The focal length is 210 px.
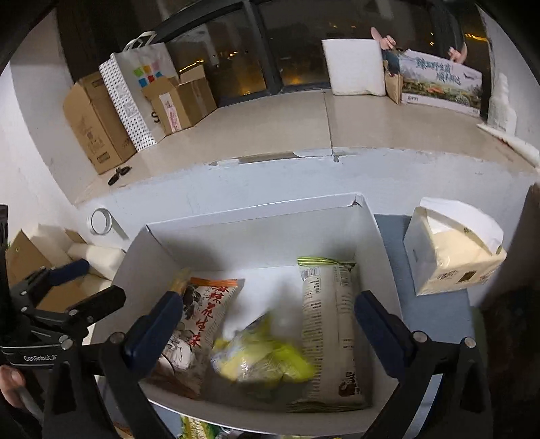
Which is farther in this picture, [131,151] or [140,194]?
[131,151]

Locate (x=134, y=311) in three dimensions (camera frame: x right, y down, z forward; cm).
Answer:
(-17.0, 10.0, 21.5)

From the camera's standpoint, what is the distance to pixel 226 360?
168mm

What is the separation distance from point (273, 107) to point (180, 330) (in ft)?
1.792

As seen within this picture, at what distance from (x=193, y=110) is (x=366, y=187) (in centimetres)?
60.3

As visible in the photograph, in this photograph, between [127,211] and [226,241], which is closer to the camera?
[226,241]

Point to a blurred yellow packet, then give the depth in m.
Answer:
(263,358), 0.164 m

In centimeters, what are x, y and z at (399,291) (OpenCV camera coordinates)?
(17.3, 7.6, 22.1)

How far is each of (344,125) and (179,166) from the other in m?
0.309

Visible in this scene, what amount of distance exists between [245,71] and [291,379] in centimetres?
88.4

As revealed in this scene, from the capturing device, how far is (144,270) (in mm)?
248

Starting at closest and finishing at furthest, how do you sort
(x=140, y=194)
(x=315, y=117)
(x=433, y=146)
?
(x=433, y=146), (x=315, y=117), (x=140, y=194)

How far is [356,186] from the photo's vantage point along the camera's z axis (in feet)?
0.935

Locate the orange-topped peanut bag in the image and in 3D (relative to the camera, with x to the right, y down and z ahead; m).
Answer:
[203, 314], at (-0.076, 0.097, 0.228)

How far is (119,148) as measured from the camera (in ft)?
1.805

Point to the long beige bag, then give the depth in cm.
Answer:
[330,324], 18.6 cm

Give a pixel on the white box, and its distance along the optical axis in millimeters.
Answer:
[257, 216], 227 millimeters

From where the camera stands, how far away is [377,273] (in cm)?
15.8

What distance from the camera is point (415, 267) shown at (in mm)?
218

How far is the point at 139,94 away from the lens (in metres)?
0.477

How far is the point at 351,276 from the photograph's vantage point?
22.8 centimetres

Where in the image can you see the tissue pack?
[452,250]
